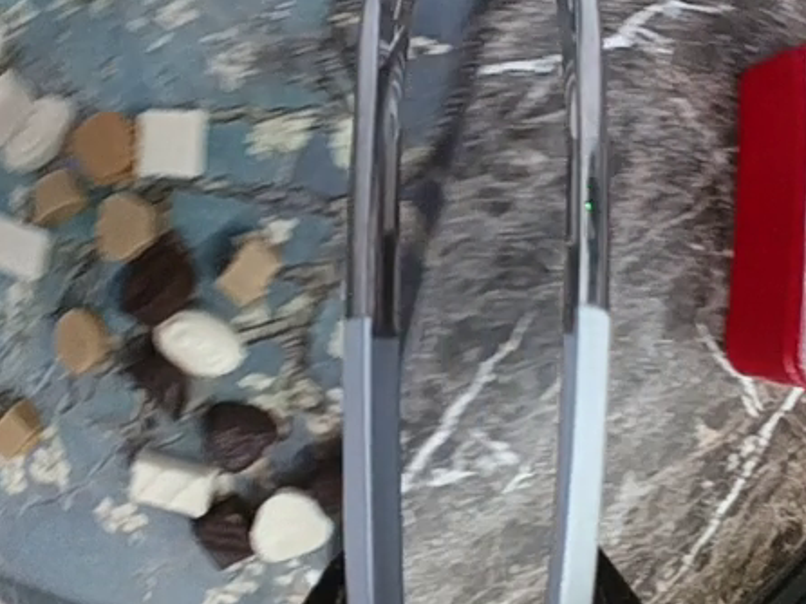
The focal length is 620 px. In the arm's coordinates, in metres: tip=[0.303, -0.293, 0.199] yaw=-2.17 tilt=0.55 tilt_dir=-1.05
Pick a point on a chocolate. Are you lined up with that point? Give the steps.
Chocolate: pixel (158, 288)
Where the gripper would land: (362, 396)
Offset right in the picture ≈ -0.084 m
Offset up in the picture ≈ 0.048 m
Picture right, in the arm's axes = (cos(yaw), sin(yaw)) = (cos(-2.17), sin(-2.17)) = (-0.564, -0.826)
Picture up, in the arm's axes = (-sin(yaw), cos(yaw)) = (0.826, -0.564)
Move = offset right · picture right + offset up · picture up = -0.084 · (-0.564, -0.826) + 0.048 · (0.826, -0.564) = (0.087, 0.042) m
New position = tip + move = (0.303, -0.293) + (0.087, 0.042) = (0.390, -0.251) m
Distance to move = √(0.087² + 0.042²) = 0.097 m
Lined up (within 0.02 m)? 0.097 ≥ 0.02, so no
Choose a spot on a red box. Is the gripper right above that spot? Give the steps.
Red box: pixel (765, 315)
Where the gripper would land: (362, 396)
Offset right in the picture ≈ 0.195 m
Offset up in the picture ≈ 0.029 m
Picture right, in the arm's axes = (cos(yaw), sin(yaw)) = (cos(-2.17), sin(-2.17)) = (-0.564, -0.826)
Picture up, in the arm's axes = (-sin(yaw), cos(yaw)) = (0.826, -0.564)
Move = offset right · picture right + offset up · picture up = 0.195 · (-0.564, -0.826) + 0.029 · (0.826, -0.564) = (-0.086, -0.177) m
New position = tip + move = (0.303, -0.293) + (-0.086, -0.177) = (0.217, -0.470) m
Distance to move = √((-0.086)² + (-0.177)²) = 0.197 m
Lined up (within 0.02 m)? 0.197 ≥ 0.02, so no
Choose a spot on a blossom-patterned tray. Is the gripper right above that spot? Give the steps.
Blossom-patterned tray: pixel (223, 6)
Where the gripper would land: (362, 396)
Offset right in the picture ≈ -0.064 m
Offset up in the picture ≈ 0.175 m
Picture right, in the arm's axes = (cos(yaw), sin(yaw)) = (cos(-2.17), sin(-2.17)) = (-0.564, -0.826)
Picture up, in the arm's axes = (-sin(yaw), cos(yaw)) = (0.826, -0.564)
Move = offset right · picture right + offset up · picture up = -0.064 · (-0.564, -0.826) + 0.175 · (0.826, -0.564) = (0.181, -0.046) m
New position = tip + move = (0.303, -0.293) + (0.181, -0.046) = (0.484, -0.339) m
Distance to move = √(0.181² + (-0.046)²) = 0.187 m
Lined up (within 0.02 m)? 0.187 ≥ 0.02, so no
